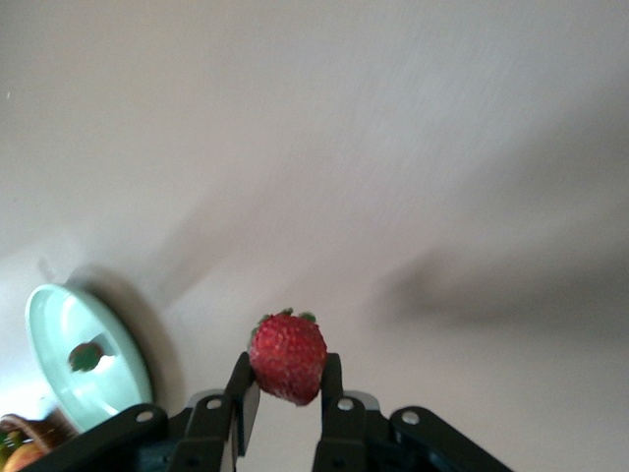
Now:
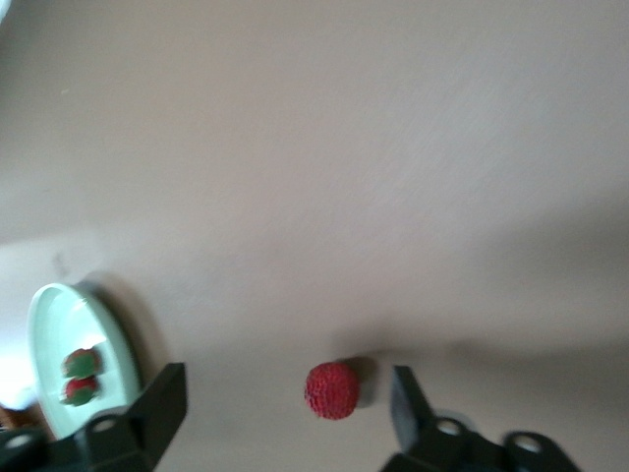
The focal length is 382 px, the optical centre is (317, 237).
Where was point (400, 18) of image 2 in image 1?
out of view
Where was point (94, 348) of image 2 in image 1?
[95, 340]
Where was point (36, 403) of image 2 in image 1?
[56, 408]
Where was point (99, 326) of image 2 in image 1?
[96, 319]
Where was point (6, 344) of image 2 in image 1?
[12, 358]
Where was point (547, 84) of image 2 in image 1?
out of view
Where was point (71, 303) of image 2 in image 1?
[64, 301]
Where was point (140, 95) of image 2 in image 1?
[85, 83]
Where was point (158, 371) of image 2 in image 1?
[158, 348]
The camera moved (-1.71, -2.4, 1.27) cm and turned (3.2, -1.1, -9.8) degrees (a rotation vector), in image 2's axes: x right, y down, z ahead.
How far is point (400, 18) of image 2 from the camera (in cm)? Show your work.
Same point in image 1: out of view, so can't triangulate
Depth by eye ≈ 19.3 cm
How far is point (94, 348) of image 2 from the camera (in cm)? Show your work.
Same point in image 1: (95, 340)
Lens distortion: small
Without the rotation = (95, 340) rotated by (-3.2, 1.1, 9.8) degrees = (86, 323)
Disparity in y = 323 - 348 = -25 px
Pixels from centre = 323 - 237 = 86 px
Depth = (focal length × move down - pixels from centre × move ahead) / disparity = (382 × (-2.4) - 86 × 1.27) / (-25) = (-916.8 - 109.22) / (-25) = -1026.02 / (-25) = 41.0 cm
